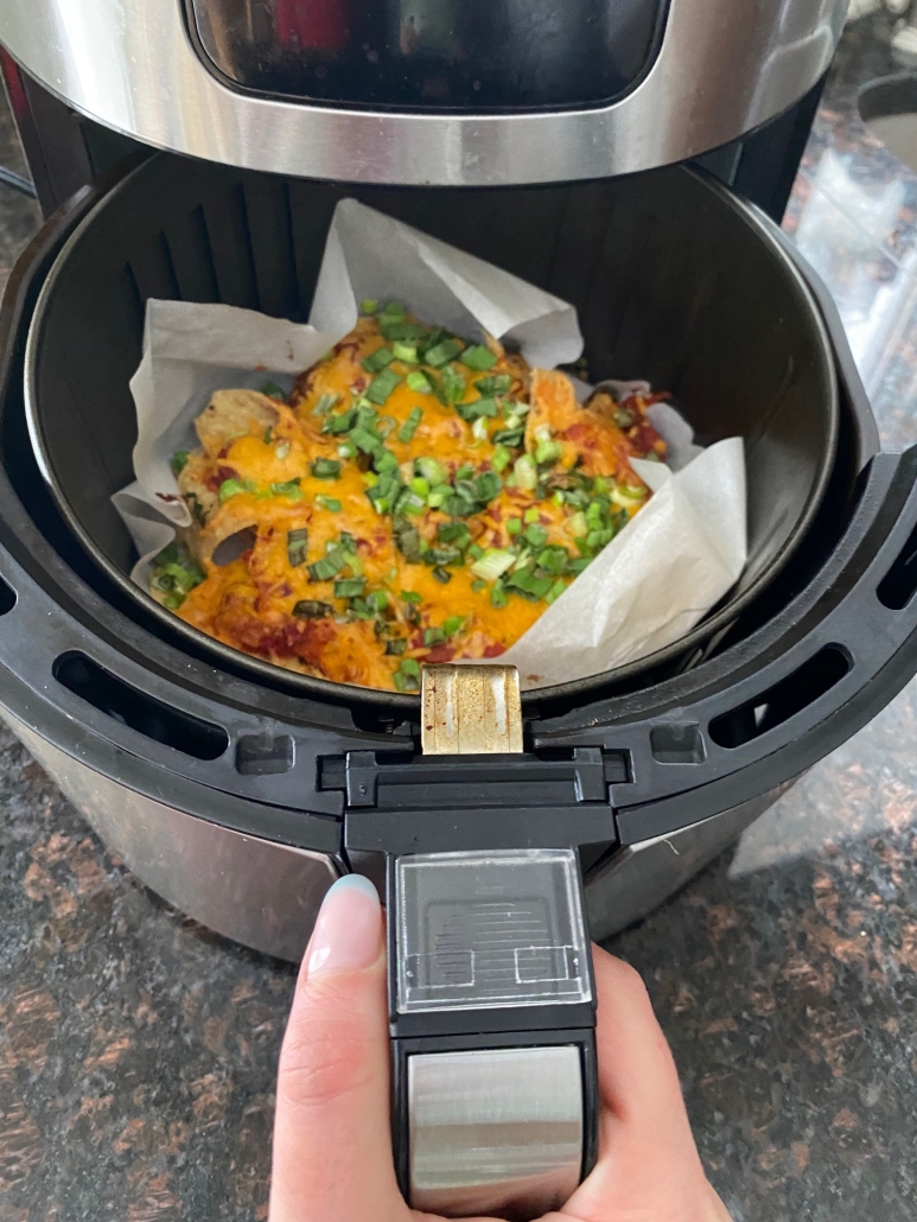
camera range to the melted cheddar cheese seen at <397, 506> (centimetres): 41.2
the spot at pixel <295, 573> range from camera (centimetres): 38.9
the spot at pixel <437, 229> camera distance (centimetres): 42.7
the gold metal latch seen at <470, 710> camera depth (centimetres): 24.6
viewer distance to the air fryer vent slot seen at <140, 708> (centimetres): 25.9
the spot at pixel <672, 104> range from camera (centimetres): 27.3
